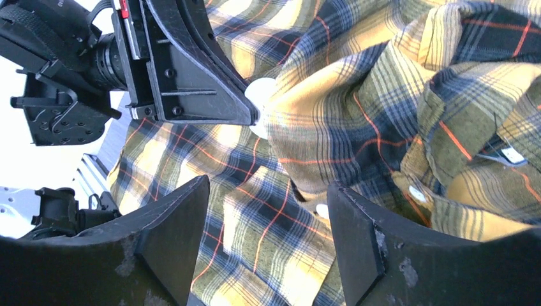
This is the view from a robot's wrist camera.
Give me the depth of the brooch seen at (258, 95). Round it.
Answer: Around 19 centimeters.
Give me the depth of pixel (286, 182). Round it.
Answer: Around 32 centimeters.
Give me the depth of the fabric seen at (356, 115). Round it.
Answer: Around 20 centimeters.
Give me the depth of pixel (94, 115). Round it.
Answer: Around 27 centimeters.
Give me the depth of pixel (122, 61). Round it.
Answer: Around 21 centimeters.
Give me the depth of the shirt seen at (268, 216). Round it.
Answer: Around 30 centimeters.
